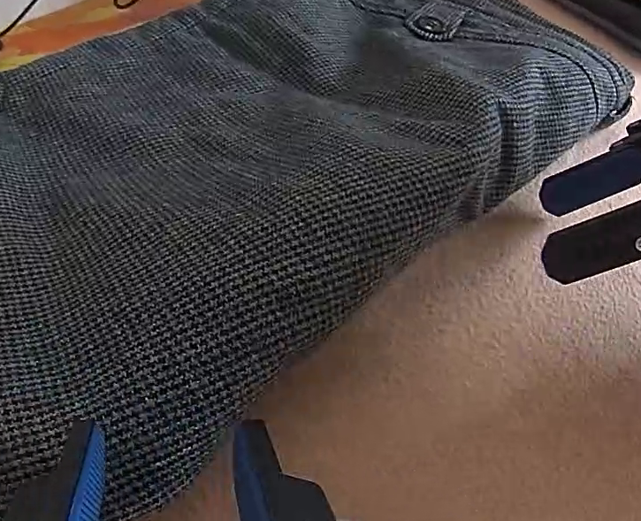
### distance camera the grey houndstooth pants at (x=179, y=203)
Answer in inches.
7.2 in

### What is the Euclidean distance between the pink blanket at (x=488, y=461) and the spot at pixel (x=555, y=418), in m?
0.036 m

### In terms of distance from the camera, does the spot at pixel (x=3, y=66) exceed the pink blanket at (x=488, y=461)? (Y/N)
Y

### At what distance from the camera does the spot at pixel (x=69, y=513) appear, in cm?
7.5 cm

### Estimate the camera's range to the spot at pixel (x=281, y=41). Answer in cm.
26.9 cm

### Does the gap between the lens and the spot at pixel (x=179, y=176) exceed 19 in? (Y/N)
N

